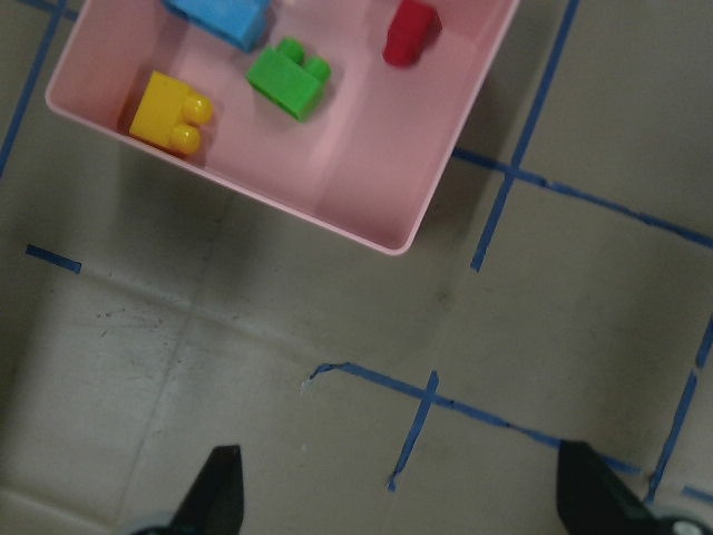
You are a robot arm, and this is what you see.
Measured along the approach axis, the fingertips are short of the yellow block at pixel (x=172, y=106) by 34.7 cm.
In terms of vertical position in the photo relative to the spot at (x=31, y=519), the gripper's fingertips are further up.
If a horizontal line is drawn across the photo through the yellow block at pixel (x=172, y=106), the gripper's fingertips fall below it.
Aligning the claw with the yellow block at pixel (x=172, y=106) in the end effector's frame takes 18.8 cm left and 17.2 cm up.
